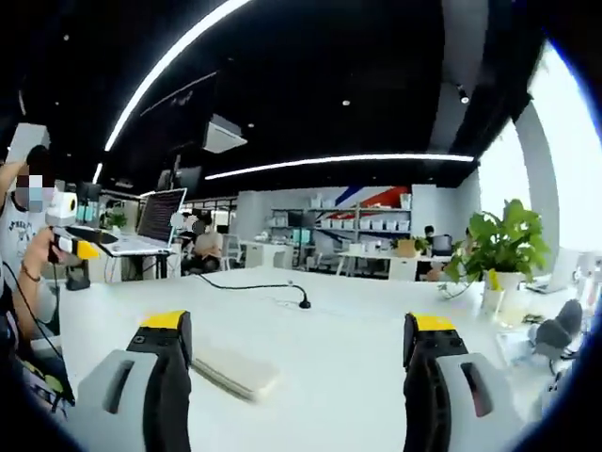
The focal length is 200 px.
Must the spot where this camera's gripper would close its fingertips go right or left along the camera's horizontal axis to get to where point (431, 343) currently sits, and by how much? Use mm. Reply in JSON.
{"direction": "right", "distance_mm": 50}

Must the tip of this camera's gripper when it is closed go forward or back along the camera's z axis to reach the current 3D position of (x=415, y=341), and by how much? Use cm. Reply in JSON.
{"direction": "back", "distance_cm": 5.7}

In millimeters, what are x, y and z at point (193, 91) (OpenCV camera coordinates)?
(-446, -569, 613)

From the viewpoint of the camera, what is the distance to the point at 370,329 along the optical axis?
15.75 inches

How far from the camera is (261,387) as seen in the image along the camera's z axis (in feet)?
0.646

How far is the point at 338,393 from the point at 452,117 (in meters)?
3.629

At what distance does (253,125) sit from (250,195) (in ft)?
9.753

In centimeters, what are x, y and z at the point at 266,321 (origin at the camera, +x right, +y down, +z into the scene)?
(-7.6, 22.9, 43.1)

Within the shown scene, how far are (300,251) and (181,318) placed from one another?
4.376 metres

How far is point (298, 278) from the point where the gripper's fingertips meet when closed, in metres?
0.883

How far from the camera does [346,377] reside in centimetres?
22.8

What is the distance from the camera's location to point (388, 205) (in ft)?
15.800

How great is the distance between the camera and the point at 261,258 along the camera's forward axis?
349.4 centimetres

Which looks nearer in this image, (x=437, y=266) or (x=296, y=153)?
(x=437, y=266)

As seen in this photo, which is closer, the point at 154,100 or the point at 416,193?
the point at 154,100

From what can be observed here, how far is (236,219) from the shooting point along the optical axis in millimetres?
5859

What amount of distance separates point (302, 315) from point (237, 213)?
574.8 centimetres

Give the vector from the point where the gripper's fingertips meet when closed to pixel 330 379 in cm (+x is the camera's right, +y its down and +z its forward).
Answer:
(3.6, 17.0, 9.5)

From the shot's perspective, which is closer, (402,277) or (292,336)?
(292,336)

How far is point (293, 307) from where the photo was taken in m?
0.549

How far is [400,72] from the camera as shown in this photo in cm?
161.9

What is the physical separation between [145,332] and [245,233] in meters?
5.927

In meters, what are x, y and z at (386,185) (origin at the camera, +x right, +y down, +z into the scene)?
(2.397, -1.084, 4.976)

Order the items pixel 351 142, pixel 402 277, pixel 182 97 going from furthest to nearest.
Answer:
pixel 351 142 > pixel 402 277 > pixel 182 97

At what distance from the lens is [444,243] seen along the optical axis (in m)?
2.662

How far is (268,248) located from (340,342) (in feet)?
11.095

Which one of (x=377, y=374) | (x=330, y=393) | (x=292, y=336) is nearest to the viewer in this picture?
(x=330, y=393)
